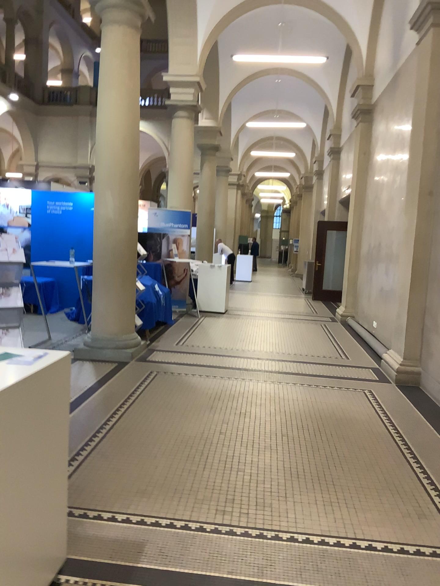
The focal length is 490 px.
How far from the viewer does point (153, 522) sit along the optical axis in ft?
8.46

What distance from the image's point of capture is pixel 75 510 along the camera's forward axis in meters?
2.62

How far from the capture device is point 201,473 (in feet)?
10.3

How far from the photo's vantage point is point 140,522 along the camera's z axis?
2.57 meters

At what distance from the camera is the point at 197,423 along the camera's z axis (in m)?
4.01

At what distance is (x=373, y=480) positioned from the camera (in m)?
3.17

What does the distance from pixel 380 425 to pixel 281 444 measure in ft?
3.20

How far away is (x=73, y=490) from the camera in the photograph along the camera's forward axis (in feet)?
9.27

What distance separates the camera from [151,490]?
2908mm

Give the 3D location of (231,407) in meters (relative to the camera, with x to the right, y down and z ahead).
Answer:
(0.11, 1.09, 4.41)

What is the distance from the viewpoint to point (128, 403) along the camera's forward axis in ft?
14.3

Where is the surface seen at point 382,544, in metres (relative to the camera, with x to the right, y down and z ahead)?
(0.84, 1.32, 2.50)

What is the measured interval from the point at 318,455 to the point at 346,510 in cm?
70

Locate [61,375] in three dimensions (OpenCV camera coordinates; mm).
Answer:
(-650, 367, 2021)

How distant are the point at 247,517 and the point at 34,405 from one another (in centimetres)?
146
